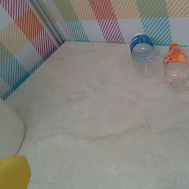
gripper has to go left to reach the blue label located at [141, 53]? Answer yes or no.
No
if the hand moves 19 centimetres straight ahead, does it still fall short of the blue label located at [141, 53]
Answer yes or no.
Yes
